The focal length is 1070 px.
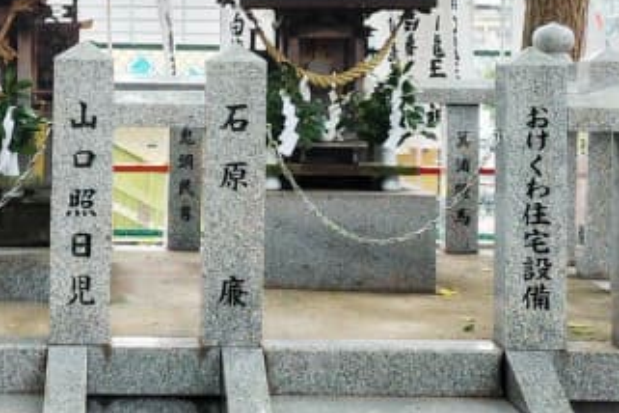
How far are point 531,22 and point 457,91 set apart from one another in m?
1.23

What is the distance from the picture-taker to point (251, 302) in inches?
254

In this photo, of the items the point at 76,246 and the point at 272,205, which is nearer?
the point at 76,246

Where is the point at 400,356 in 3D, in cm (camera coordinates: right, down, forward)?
(53, 89, 660)

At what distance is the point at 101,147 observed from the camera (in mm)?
6254

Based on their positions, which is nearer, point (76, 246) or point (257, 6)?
point (76, 246)

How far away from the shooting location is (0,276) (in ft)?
25.7

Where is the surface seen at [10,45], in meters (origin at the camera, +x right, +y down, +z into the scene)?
(-2.50, -1.35, 8.69)

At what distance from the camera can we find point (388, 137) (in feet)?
31.0

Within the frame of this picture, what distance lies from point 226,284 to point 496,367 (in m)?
1.70

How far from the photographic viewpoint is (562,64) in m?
6.53

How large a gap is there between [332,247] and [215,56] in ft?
9.87

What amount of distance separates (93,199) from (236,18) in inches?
256

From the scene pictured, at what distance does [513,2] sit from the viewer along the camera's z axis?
50.6ft

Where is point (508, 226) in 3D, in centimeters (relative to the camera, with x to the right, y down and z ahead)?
(116, 11, 659)

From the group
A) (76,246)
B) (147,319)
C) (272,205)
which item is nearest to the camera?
(76,246)

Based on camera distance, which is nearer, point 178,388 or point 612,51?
point 178,388

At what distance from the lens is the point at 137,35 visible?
21.5 m

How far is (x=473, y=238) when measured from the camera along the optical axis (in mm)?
11111

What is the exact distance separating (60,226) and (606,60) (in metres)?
5.61

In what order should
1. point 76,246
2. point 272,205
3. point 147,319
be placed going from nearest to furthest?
1. point 76,246
2. point 147,319
3. point 272,205

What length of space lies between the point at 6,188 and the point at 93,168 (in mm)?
2370

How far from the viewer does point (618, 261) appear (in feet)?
22.4
